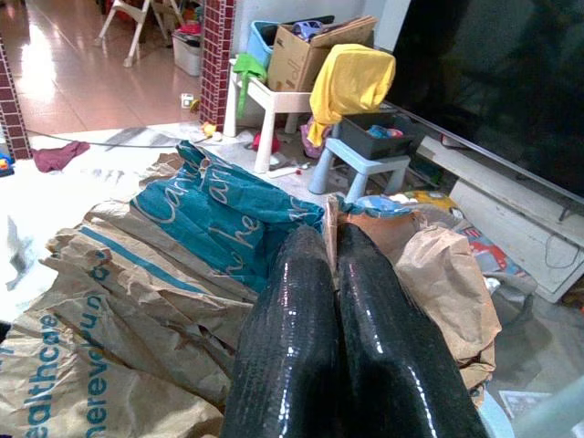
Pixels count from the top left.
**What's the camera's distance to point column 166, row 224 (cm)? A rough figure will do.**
Around 12 cm.

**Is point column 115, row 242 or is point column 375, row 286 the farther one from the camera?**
Point column 115, row 242, by depth.

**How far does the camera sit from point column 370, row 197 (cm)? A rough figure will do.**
Point column 370, row 197 sits about 108 cm away.

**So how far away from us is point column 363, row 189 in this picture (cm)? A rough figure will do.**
I'd say 128 cm.

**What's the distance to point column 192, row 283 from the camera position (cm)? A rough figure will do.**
About 11 cm from the camera.

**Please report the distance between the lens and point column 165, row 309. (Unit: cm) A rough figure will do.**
Somewhere near 10 cm.

